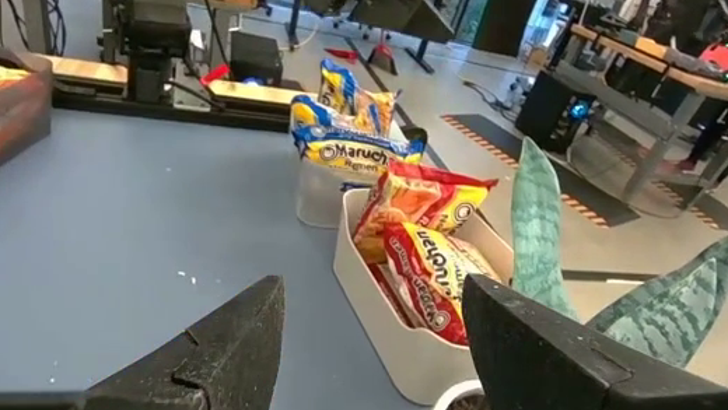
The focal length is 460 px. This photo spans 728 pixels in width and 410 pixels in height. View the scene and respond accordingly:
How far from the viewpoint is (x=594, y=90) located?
2955 mm

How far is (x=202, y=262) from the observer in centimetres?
41.6

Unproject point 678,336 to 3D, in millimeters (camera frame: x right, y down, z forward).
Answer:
(134, 56, 198)

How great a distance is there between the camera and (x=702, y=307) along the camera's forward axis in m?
0.21

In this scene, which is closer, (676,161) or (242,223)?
(242,223)

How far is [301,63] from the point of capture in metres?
3.10

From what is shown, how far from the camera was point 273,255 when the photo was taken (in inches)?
17.72

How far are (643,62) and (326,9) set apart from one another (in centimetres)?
285.1

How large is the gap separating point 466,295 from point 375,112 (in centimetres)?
45.2

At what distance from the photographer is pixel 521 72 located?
13.908ft

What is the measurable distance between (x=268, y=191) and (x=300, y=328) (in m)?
0.21

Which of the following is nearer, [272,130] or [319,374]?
[319,374]

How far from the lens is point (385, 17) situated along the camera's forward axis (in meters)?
0.35

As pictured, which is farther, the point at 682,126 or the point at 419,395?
the point at 682,126

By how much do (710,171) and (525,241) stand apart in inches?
133.11

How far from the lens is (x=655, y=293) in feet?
0.71

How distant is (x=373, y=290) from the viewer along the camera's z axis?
37.3 centimetres

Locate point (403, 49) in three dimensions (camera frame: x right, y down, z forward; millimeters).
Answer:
(352, -1388, 4185)

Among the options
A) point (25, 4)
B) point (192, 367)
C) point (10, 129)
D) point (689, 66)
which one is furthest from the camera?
point (689, 66)

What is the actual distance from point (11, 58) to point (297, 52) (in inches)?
116.97

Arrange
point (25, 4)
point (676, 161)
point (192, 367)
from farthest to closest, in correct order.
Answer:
point (676, 161)
point (25, 4)
point (192, 367)

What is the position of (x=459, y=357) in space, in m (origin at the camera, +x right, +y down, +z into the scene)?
(0.065, 0.104, 0.313)

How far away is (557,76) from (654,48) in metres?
0.56
